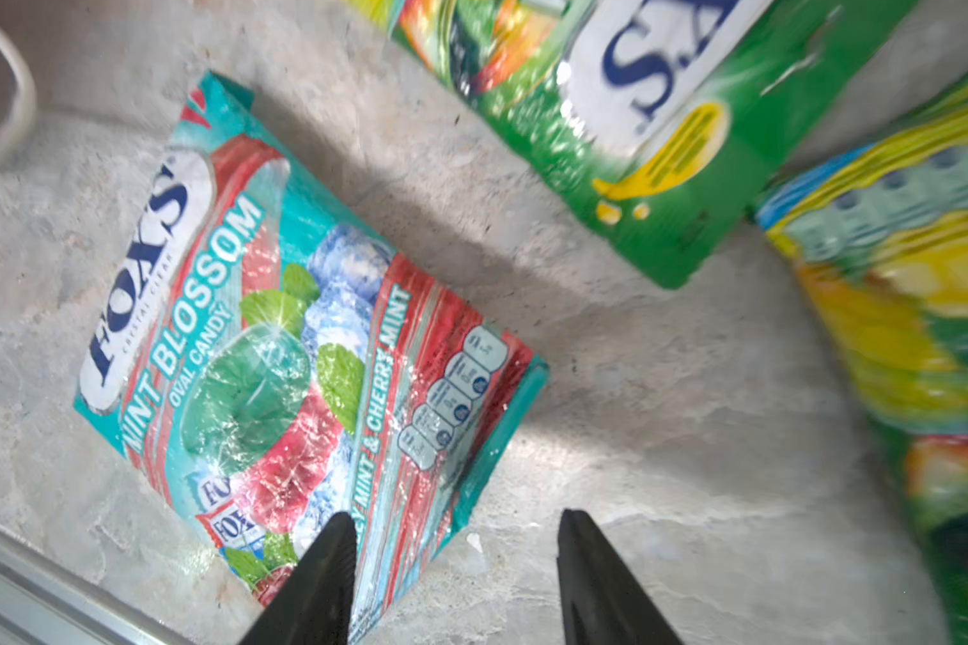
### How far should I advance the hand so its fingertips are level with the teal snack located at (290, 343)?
Approximately 2 inches.

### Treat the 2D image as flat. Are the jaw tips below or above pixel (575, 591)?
Above.

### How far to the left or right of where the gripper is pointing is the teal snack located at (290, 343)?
Left by 2 inches.

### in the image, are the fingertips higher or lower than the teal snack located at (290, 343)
Lower.

